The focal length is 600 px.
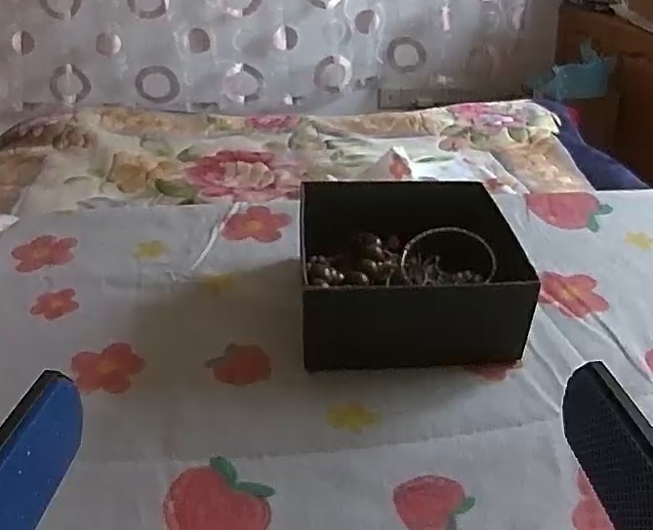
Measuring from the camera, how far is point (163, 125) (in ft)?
4.557

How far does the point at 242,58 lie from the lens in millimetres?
2059

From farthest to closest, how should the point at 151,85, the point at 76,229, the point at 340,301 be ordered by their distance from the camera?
the point at 151,85, the point at 76,229, the point at 340,301

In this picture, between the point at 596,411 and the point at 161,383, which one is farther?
the point at 161,383

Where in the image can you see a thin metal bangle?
(451, 251)

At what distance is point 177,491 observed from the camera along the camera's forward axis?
10.19 inches

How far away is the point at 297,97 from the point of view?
2.170 meters

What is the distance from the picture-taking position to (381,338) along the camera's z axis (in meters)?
0.319

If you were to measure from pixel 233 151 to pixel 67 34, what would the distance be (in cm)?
108.1

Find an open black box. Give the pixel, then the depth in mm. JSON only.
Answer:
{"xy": [417, 320], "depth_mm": 314}

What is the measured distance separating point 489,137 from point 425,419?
3.833 ft

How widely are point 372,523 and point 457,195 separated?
0.238 metres

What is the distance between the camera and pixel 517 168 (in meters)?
1.237

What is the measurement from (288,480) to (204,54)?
199.7 centimetres

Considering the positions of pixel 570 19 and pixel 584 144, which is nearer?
pixel 584 144

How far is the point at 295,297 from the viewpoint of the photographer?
1.288 feet

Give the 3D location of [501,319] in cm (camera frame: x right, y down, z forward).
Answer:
(9.5, 3.1, 31.7)

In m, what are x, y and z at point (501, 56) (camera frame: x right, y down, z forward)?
(0.687, -0.804, 2.177)

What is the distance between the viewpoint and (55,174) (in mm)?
1097
